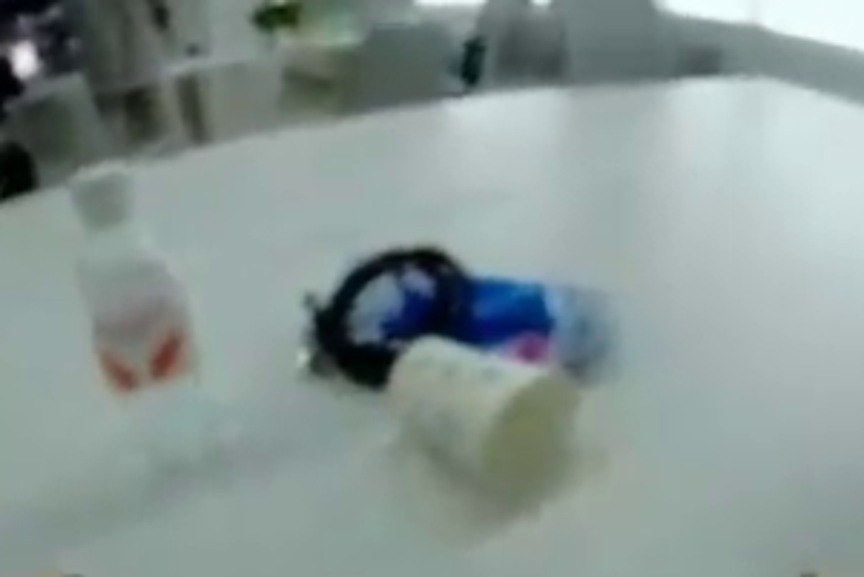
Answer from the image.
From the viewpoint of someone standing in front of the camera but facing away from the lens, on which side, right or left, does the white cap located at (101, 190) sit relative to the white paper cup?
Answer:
Left.
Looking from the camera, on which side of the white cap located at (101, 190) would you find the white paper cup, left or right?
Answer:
Right.
